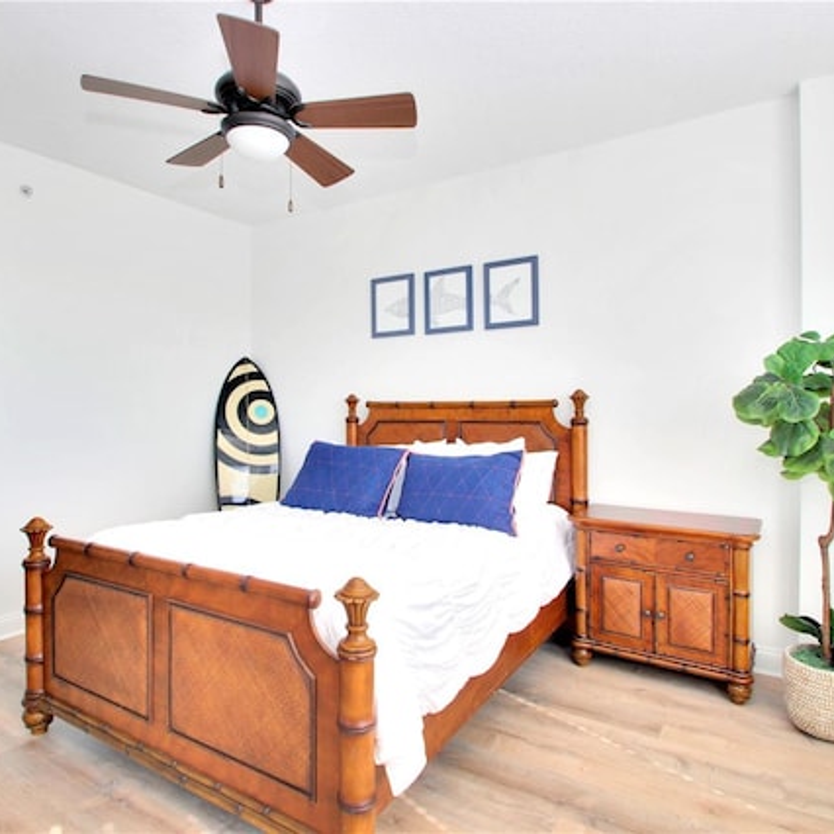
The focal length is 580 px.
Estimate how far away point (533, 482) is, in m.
3.191
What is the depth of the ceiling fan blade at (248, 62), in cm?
169.8
